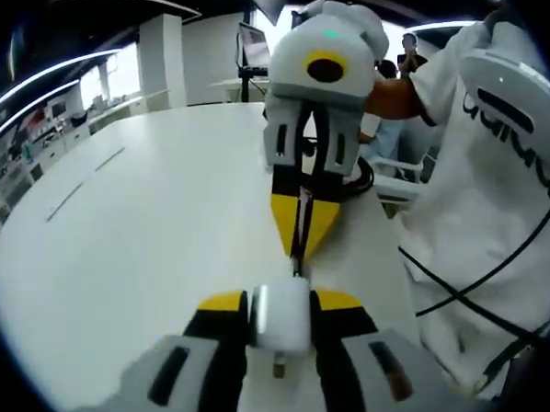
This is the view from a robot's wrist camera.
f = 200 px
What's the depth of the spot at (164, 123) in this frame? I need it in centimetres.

52.2

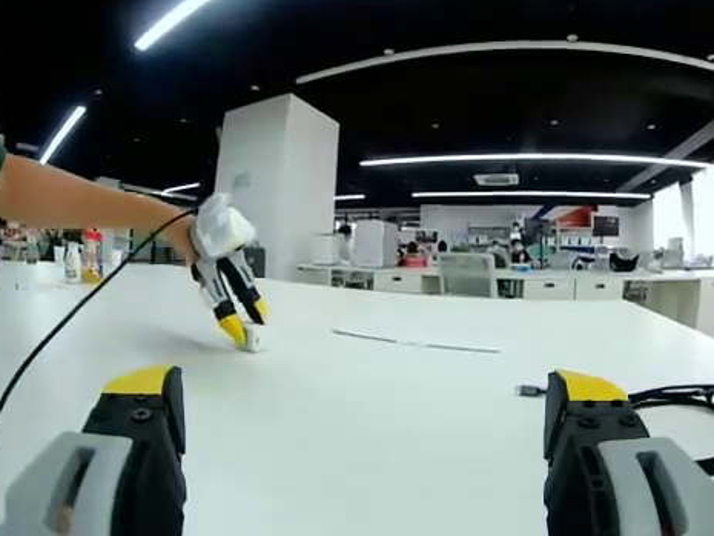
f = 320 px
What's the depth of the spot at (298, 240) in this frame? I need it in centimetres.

342.3

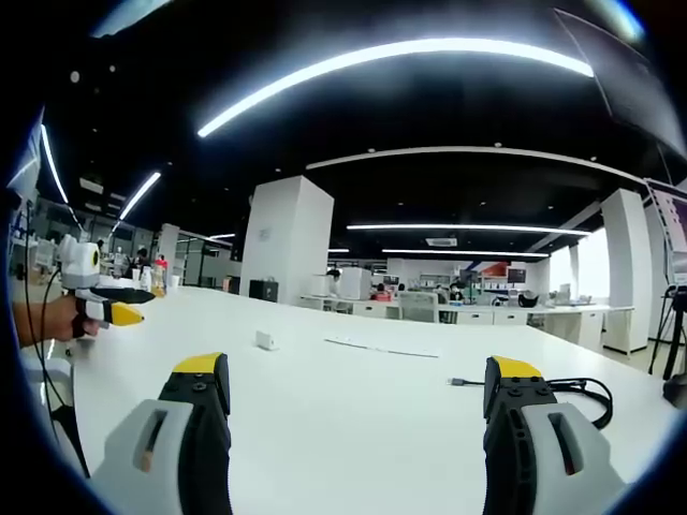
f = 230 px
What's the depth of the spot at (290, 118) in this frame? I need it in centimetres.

228.0

